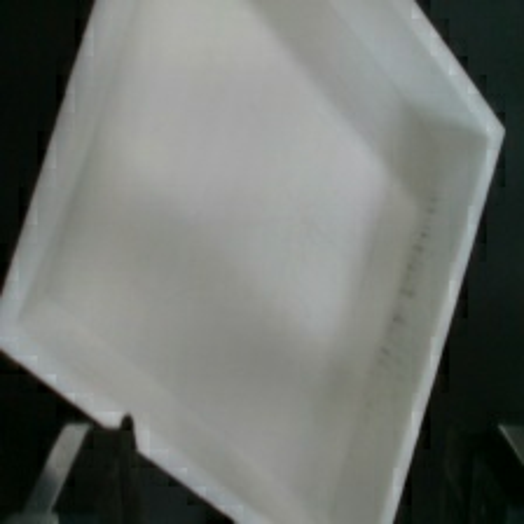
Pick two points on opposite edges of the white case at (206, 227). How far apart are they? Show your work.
Actual size ≈ 12.3 cm
Edges: (39, 179), (455, 299)
Apparent size = √((455 - 39)² + (299 - 179)²) = 433 px
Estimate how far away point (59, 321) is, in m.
0.109
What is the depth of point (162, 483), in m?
0.127
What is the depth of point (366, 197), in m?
0.136
